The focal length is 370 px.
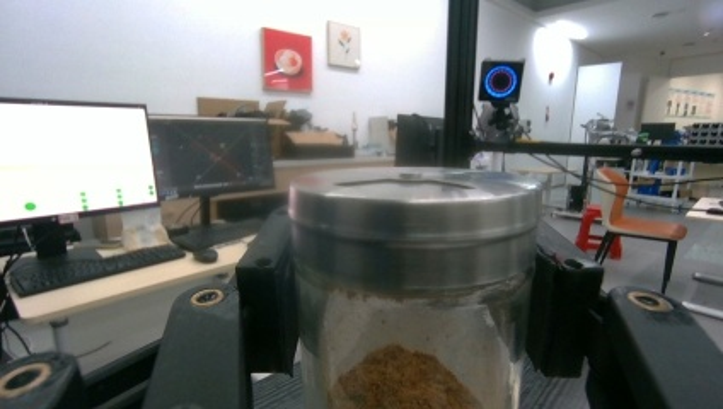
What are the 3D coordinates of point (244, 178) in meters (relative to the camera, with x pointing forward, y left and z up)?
(1.575, 0.500, 0.118)

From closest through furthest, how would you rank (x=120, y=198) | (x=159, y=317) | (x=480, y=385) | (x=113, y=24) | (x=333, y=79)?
(x=480, y=385), (x=120, y=198), (x=159, y=317), (x=113, y=24), (x=333, y=79)

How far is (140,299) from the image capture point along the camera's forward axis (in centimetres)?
145.3

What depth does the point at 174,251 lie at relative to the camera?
49.49 inches

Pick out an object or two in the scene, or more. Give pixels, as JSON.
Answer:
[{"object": "brushed metal lid", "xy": [415, 208]}]

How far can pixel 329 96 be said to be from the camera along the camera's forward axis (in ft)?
11.15

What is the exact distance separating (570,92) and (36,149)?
23.861 ft

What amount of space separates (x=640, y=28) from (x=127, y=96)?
6.92m

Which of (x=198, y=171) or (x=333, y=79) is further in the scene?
(x=333, y=79)

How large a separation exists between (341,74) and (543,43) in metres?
3.98

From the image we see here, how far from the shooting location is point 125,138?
4.001 ft

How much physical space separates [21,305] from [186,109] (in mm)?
2048

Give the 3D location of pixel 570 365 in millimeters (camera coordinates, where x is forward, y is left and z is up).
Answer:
(76, -43, -33)

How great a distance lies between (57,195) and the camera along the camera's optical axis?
3.630ft

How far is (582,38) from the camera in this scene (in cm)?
607.0

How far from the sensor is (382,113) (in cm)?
379.4

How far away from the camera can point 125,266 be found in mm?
1121

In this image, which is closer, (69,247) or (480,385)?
(480,385)
